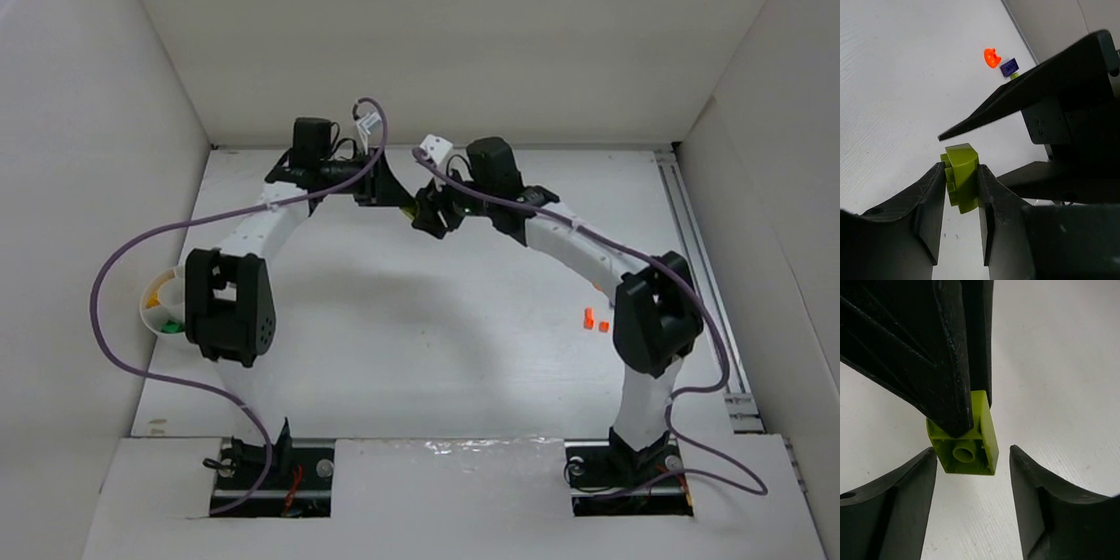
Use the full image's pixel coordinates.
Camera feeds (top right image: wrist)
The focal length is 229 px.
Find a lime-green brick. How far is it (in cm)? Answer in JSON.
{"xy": [962, 178], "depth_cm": 13.8}
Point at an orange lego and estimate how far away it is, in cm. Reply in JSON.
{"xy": [992, 57], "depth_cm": 52.4}
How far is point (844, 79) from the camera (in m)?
0.290
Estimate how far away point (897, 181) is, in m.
0.321
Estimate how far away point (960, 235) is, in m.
0.390
